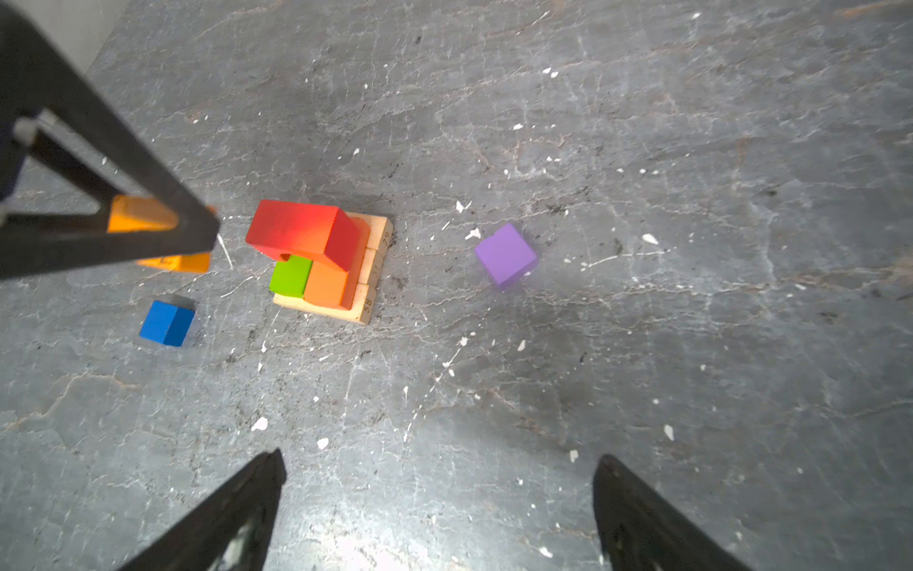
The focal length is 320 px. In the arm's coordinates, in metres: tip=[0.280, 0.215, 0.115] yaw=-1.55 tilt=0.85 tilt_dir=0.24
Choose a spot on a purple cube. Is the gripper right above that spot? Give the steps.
Purple cube: pixel (505, 254)
Spot straight below the gripper: (477, 439)
Error right in the image ≈ 0.026 m
Error up in the image ≈ 0.102 m
Image right, in the arm's axes = (cos(yaw), sin(yaw)) = (cos(-1.55), sin(-1.55)) = (0.021, -1.000)
Image up, in the arm's axes = (-sin(yaw), cos(yaw)) = (1.000, 0.021)
Move = error right * image right + error up * image up = 0.026 * (0.021, -1.000) + 0.102 * (1.000, 0.021) = (0.103, -0.024) m
Goal = tip + move = (0.280, 0.215) + (0.103, -0.024) = (0.383, 0.191) m
Length of the move = sqrt(0.103^2 + (-0.024)^2) = 0.106 m
Lined up (within 0.02 m)? 0.106 >= 0.02, so no
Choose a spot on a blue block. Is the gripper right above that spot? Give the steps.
Blue block: pixel (166, 324)
Spot straight below the gripper: (477, 439)
Error right in the image ≈ -0.242 m
Error up in the image ≈ 0.079 m
Image right, in the arm's axes = (cos(yaw), sin(yaw)) = (cos(-1.55), sin(-1.55)) = (0.021, -1.000)
Image up, in the arm's axes = (-sin(yaw), cos(yaw)) = (1.000, 0.021)
Move = error right * image right + error up * image up = -0.242 * (0.021, -1.000) + 0.079 * (1.000, 0.021) = (0.074, 0.244) m
Goal = tip + move = (0.280, 0.215) + (0.074, 0.244) = (0.354, 0.459) m
Length of the move = sqrt(0.074^2 + 0.244^2) = 0.255 m
Lined up (within 0.02 m)? 0.255 >= 0.02, so no
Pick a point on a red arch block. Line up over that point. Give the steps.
Red arch block: pixel (293, 229)
Spot straight below the gripper: (477, 439)
Error right in the image ≈ -0.099 m
Error up in the image ≈ 0.114 m
Image right, in the arm's axes = (cos(yaw), sin(yaw)) = (cos(-1.55), sin(-1.55)) = (0.021, -1.000)
Image up, in the arm's axes = (-sin(yaw), cos(yaw)) = (1.000, 0.021)
Move = error right * image right + error up * image up = -0.099 * (0.021, -1.000) + 0.114 * (1.000, 0.021) = (0.112, 0.101) m
Goal = tip + move = (0.280, 0.215) + (0.112, 0.101) = (0.392, 0.316) m
Length of the move = sqrt(0.112^2 + 0.101^2) = 0.151 m
Lined up already (within 0.02 m)? 0.151 >= 0.02, so no
